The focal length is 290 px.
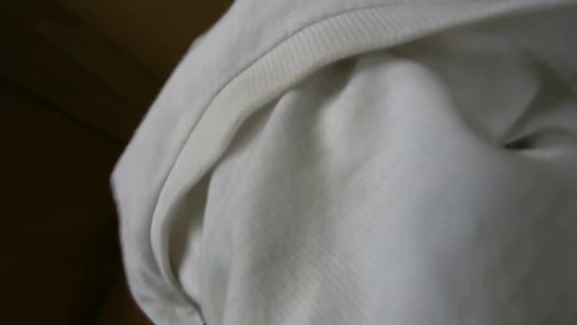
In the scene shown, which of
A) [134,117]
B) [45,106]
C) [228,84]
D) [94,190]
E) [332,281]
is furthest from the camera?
[134,117]

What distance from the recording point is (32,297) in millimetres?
338

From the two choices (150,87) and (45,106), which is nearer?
(45,106)

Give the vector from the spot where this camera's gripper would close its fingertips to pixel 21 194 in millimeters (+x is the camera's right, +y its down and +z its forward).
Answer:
(-303, 1, 233)

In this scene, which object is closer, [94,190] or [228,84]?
[228,84]

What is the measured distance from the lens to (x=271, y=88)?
0.081m

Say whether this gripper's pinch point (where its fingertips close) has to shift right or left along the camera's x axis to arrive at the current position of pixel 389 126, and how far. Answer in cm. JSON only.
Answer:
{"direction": "right", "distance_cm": 2.8}

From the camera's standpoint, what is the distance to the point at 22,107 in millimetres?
336

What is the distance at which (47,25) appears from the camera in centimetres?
32.6

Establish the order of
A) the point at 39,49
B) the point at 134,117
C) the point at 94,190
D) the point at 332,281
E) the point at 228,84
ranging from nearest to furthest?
the point at 332,281, the point at 228,84, the point at 39,49, the point at 94,190, the point at 134,117

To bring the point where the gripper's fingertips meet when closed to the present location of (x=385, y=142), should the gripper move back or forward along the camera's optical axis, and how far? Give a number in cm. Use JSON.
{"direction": "back", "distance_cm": 1.7}

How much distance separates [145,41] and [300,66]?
35.6 centimetres

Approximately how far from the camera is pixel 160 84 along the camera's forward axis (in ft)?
1.438

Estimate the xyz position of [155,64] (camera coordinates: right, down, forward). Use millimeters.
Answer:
(-184, -136, 400)

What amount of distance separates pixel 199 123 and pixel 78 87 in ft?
1.227

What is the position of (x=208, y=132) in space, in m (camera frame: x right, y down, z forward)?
(-0.025, -0.010, 0.092)

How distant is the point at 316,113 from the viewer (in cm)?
8.4

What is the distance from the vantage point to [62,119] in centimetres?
36.8

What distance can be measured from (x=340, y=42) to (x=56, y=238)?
1.407 ft

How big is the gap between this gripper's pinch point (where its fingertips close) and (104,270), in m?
0.414

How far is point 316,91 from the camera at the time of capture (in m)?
0.083

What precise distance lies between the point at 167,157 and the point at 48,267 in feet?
1.223

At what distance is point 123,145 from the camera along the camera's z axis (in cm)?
42.8

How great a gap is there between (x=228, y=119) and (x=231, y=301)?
50 mm

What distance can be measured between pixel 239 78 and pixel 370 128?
0.131 ft

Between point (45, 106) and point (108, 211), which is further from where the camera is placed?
point (108, 211)

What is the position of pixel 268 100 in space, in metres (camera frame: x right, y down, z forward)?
(-0.006, -0.018, 0.083)
